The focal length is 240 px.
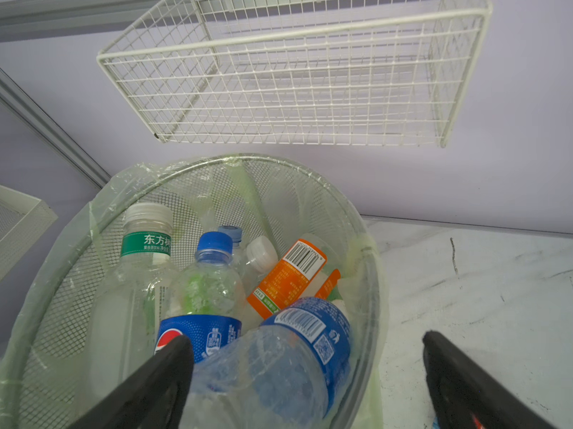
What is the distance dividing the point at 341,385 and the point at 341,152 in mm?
357

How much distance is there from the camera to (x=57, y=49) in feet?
1.368

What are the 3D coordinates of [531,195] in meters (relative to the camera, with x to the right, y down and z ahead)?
(0.425, -0.031, 0.384)

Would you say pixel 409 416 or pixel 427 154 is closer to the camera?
pixel 409 416

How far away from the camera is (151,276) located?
0.217m

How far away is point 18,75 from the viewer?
489 mm

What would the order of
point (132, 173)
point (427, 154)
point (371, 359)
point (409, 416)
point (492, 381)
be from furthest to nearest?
point (427, 154) > point (409, 416) > point (132, 173) > point (371, 359) > point (492, 381)

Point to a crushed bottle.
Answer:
(270, 364)

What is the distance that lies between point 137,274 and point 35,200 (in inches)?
15.58

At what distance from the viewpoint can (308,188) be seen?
23.7cm

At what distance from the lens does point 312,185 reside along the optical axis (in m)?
0.227

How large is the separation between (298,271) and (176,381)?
0.415 feet

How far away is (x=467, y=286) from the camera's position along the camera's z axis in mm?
398

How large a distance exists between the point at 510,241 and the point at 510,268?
5.4 centimetres

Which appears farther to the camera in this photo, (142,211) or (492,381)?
(142,211)

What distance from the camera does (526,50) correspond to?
244 millimetres

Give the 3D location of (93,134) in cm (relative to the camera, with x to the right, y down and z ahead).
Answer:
(-43.0, -16.8, 57.4)

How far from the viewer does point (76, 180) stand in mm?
654
